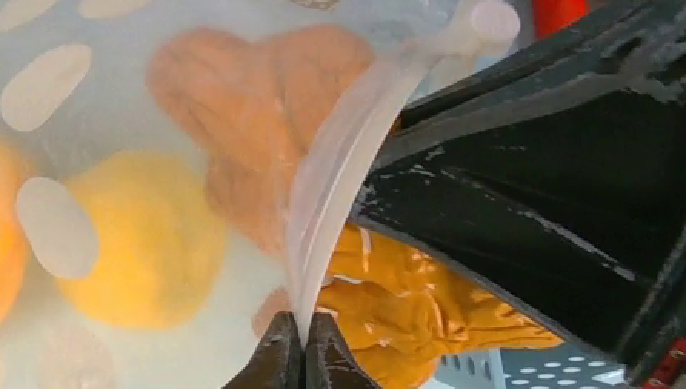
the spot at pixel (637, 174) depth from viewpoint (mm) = 127
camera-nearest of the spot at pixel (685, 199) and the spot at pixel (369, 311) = spot at pixel (685, 199)
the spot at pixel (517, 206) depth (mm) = 143
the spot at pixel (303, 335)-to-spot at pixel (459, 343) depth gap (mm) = 46
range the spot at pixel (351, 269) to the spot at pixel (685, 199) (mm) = 83
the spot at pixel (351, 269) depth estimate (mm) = 177
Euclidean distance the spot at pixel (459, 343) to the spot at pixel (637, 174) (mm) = 66
